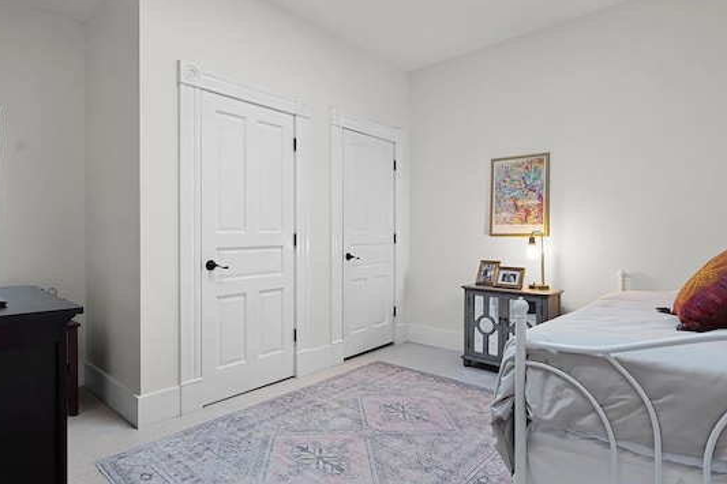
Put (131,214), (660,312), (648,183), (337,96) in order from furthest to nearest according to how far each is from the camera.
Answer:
(337,96) > (648,183) > (131,214) > (660,312)

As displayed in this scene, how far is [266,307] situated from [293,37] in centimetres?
211

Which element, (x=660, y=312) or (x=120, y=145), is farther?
(x=120, y=145)

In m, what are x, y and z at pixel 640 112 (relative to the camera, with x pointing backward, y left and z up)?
(-3.19, -2.03, 0.95)

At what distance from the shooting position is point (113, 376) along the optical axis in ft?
9.10

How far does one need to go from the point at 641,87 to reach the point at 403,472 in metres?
3.12

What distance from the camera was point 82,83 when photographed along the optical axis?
3239 mm

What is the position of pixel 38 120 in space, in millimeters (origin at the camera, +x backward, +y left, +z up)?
(-3044, 2327, 867)

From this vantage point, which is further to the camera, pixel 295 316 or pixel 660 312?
pixel 295 316

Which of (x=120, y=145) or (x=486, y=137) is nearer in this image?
(x=120, y=145)

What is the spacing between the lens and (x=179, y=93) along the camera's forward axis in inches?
106

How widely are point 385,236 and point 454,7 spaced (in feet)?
6.68

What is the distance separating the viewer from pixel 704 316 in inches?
65.0

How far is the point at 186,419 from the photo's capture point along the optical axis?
2575 mm

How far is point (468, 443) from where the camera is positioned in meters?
2.27

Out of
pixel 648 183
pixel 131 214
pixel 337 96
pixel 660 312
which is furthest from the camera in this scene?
pixel 337 96

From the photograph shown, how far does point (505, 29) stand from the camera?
12.0 feet

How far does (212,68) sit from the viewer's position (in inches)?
112

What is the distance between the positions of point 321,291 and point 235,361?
37.2 inches

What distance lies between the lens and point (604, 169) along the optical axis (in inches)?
132

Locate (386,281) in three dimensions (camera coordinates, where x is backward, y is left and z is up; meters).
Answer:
(-4.29, -0.23, -0.40)

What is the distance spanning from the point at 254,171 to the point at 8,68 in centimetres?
179

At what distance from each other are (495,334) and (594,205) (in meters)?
1.29
